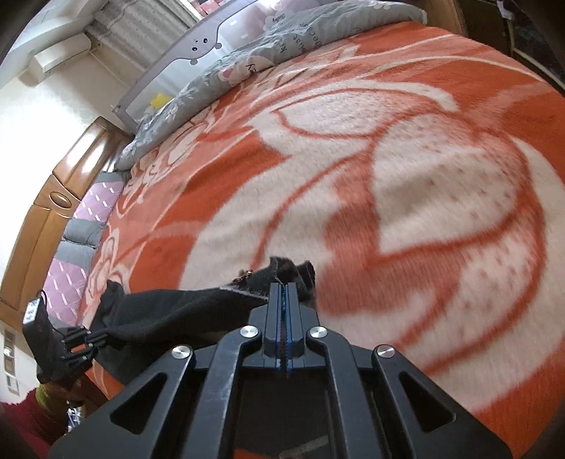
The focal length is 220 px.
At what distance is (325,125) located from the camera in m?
0.314

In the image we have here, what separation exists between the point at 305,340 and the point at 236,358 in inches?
1.14

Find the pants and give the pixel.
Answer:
(175, 311)

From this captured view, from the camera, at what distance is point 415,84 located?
0.254m

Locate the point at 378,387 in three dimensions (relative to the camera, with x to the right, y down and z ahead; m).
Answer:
(0.033, 0.054, 0.055)

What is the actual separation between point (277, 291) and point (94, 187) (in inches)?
62.67

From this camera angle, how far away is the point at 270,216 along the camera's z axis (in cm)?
27.8

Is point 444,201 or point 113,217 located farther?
point 113,217

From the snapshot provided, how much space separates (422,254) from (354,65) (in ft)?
1.522

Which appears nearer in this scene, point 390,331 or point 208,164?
point 390,331

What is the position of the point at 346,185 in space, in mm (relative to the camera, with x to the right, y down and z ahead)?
(72, -50, 236)

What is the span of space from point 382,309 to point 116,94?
2.556 metres

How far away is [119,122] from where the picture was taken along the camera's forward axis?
1361 millimetres

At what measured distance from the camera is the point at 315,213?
241 millimetres

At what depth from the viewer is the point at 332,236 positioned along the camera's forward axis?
214mm

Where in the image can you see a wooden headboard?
[58,197]

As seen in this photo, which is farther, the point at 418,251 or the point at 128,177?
the point at 128,177

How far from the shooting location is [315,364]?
6.8 cm

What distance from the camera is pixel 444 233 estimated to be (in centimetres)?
15.1
